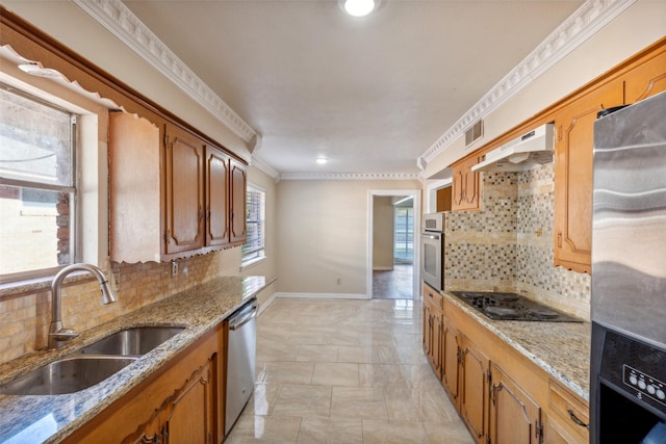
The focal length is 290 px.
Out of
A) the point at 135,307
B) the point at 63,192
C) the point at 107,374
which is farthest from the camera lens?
the point at 135,307

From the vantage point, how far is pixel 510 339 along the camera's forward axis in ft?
5.00

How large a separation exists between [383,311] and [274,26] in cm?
469

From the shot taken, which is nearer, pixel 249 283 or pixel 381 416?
pixel 381 416

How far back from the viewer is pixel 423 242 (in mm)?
3340

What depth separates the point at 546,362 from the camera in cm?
126

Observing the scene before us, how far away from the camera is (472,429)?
2.05 m

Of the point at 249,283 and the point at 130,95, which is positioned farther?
the point at 249,283

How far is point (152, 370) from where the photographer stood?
1.20 meters

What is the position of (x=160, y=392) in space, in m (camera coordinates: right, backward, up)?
(-0.79, -1.34, -0.79)

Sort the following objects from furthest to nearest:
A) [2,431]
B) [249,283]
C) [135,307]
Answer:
[249,283]
[135,307]
[2,431]

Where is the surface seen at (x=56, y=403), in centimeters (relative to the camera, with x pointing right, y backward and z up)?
(-90, -95, -59)

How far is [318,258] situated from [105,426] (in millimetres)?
5029

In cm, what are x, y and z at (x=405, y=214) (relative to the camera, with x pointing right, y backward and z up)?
(274, -1102, 28)

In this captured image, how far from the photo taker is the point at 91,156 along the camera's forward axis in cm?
169

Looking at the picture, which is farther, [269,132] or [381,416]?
[269,132]

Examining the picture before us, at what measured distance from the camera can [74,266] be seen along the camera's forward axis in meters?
1.34

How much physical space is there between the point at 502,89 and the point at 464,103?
362 mm

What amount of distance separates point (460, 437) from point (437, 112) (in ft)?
8.70

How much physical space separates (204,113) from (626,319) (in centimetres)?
266

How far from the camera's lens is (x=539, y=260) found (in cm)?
230

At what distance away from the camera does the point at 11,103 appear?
1.36m

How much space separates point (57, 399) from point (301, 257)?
5085 millimetres
